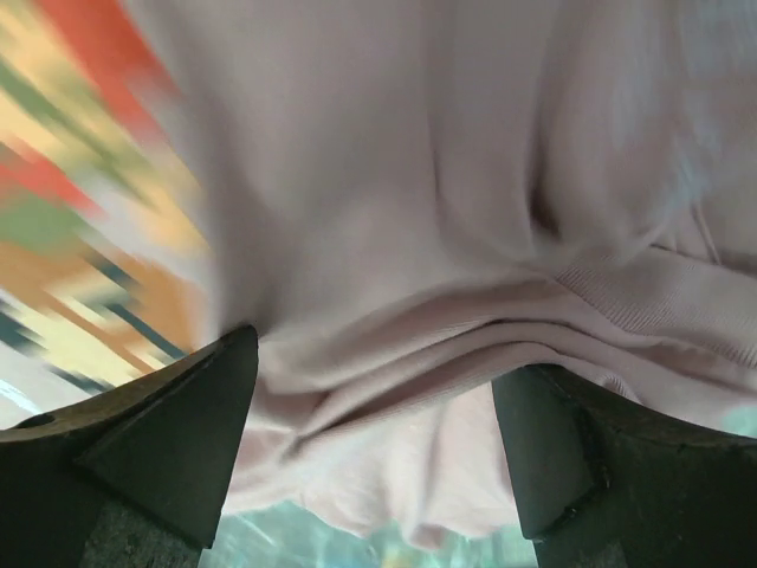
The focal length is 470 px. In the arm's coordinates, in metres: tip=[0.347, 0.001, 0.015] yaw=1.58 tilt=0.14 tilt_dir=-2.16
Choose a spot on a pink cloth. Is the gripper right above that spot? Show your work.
Pink cloth: at (466, 192)
Where the gripper would land: (371, 339)
Error right in the picture ≈ 0.024 m
Error up in the picture ≈ 0.056 m
Picture right, in the arm's axes = (cos(yaw), sin(yaw)) = (cos(1.58), sin(1.58)) = (-0.009, 1.000)
Picture up, in the arm's axes = (-sin(yaw), cos(yaw)) = (-1.000, -0.009)
Move = error right * picture right + error up * picture up = 0.024 * (-0.009, 1.000) + 0.056 * (-1.000, -0.009) = (-0.056, 0.023) m
Goal = tip + move = (0.347, 0.001) + (-0.056, 0.023) = (0.291, 0.024) m
Length of the move = sqrt((-0.056)^2 + 0.023^2) = 0.061 m
Lined up (within 0.02 m)? 0.061 >= 0.02, so no
